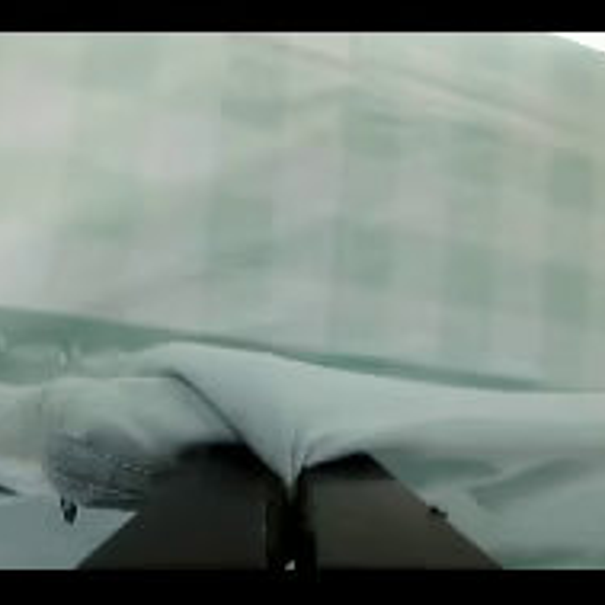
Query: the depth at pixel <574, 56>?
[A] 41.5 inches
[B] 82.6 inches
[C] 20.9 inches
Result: C
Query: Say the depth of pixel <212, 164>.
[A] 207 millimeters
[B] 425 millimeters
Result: B
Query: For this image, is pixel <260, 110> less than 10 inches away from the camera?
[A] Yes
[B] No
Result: B
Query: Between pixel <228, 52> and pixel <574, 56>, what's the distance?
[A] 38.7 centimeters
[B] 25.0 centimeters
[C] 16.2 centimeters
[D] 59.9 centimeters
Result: B
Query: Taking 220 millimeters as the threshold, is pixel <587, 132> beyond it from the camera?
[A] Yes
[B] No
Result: A
